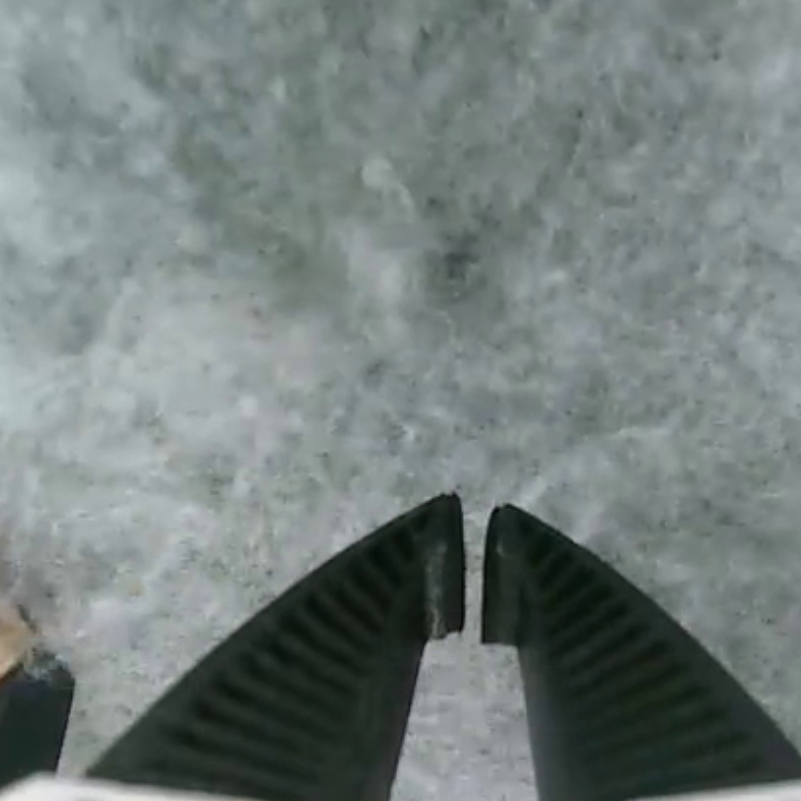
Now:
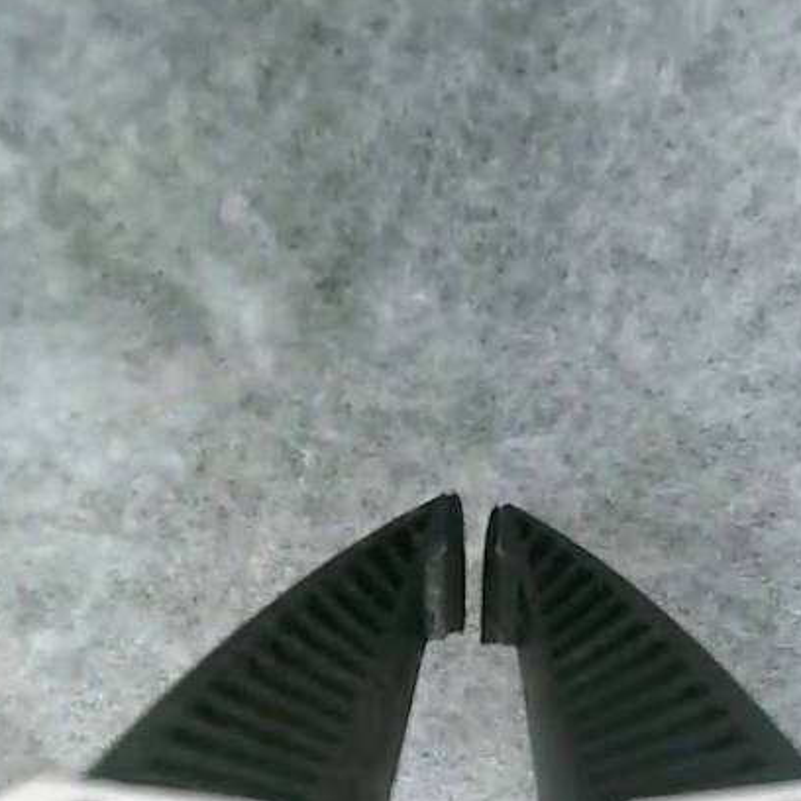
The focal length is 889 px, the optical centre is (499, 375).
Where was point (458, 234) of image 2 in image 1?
[594, 218]
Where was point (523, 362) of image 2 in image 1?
[641, 353]
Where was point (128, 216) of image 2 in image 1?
[264, 173]
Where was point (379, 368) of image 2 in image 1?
[495, 348]
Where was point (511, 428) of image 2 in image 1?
[619, 420]
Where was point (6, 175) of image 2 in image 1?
[143, 121]
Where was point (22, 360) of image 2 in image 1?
[131, 312]
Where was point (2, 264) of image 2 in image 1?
[126, 212]
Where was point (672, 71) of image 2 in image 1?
out of view
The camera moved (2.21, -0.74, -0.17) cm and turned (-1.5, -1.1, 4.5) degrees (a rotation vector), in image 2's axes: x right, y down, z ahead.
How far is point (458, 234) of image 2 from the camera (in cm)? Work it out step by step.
In image 1: (594, 218)
Lens distortion: small
Corrected for the turn = (594, 218) rotated by (1.5, 1.1, -4.5) degrees = (598, 186)
Disparity in x = 598 − 458 = 140 px
Pixels from centre = 598 − 499 = 99 px
Depth = (focal length × move right − pixels from centre × move ahead) ÷ disparity = (889 × 2.21 − 99 × (-0.17)) ÷ 140 = (1964.69 − (-16.83)) ÷ 140 = 1981.52 ÷ 140 = 14.2 cm
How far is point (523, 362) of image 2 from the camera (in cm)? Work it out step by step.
In image 1: (641, 353)
Lens distortion: small
Corrected for the turn = (641, 353) rotated by (1.5, 1.1, -4.5) degrees = (656, 318)
Disparity in x = 656 − 523 = 133 px
Pixels from centre = 656 − 499 = 157 px
Depth = (focal length × move right − pixels from centre × move ahead) ÷ disparity = (889 × 2.21 − 157 × (-0.17)) ÷ 133 = (1964.69 − (-26.69)) ÷ 133 = 1991.38 ÷ 133 = 15.0 cm
